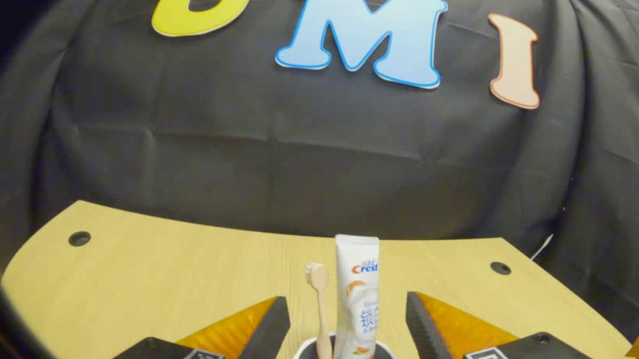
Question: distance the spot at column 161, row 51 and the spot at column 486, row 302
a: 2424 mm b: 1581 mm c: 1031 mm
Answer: c

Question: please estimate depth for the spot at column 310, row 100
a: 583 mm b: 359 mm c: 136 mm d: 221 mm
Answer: a

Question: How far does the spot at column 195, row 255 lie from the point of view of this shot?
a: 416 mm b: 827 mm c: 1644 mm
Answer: a

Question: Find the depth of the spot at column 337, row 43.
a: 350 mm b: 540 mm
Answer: b

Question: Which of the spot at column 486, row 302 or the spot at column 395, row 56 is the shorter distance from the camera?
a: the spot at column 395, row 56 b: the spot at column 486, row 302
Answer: b

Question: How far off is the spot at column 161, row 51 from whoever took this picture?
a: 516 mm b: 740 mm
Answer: a

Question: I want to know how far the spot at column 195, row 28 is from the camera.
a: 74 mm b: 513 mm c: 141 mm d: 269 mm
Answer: b

